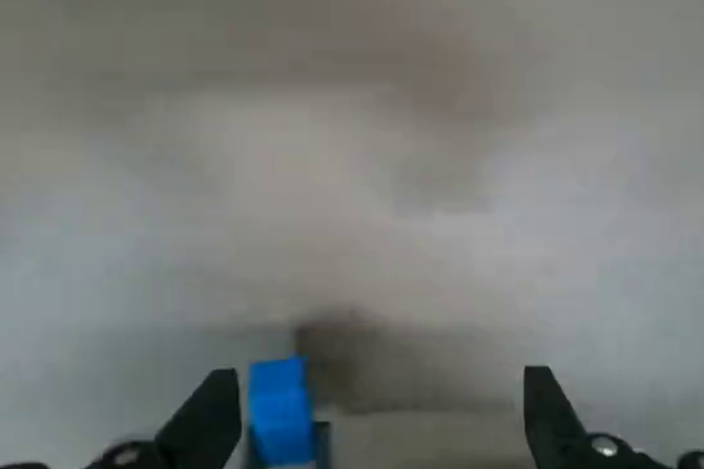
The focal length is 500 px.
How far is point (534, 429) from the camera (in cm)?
12.6
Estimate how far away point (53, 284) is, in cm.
20.0
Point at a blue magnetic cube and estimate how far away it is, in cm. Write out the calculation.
Pixel: (278, 394)
Opposite edges: (276, 361), (285, 464)
Span in the image = sqrt((285 - 276)^2 + (464 - 361)^2) = 103 px
True span ≈ 3.4 cm
Depth = focal length * true span / span in the image = 500 * 3.4 / 103 = 16.5 cm
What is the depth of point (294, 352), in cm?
21.4
